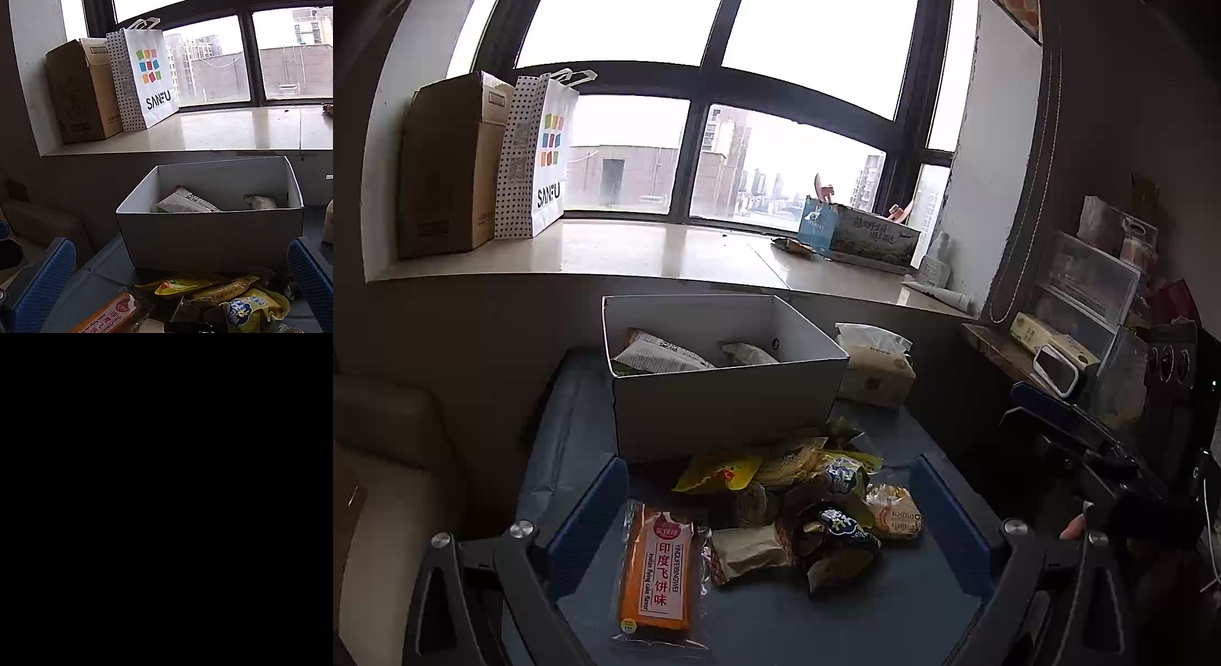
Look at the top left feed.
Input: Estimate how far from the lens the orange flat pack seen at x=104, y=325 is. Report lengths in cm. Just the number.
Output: 31.3
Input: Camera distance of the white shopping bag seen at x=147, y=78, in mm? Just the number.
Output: 991
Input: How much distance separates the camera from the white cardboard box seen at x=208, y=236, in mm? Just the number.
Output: 368
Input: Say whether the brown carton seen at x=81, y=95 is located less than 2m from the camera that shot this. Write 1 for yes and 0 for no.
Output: 1
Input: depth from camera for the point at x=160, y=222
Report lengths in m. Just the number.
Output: 0.384
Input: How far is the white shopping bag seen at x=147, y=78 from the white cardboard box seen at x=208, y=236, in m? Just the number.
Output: 0.785
